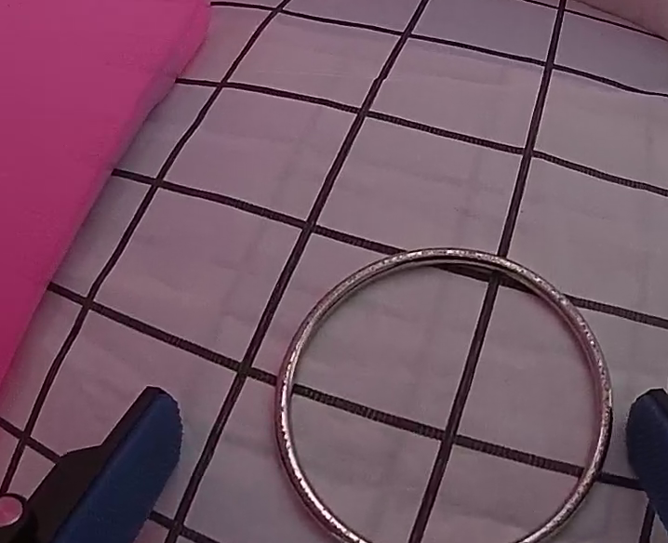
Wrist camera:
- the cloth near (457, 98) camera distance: 156 mm
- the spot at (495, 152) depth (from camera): 146 mm
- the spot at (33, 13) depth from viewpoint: 101 mm
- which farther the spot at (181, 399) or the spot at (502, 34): the spot at (502, 34)
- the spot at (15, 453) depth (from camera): 122 mm
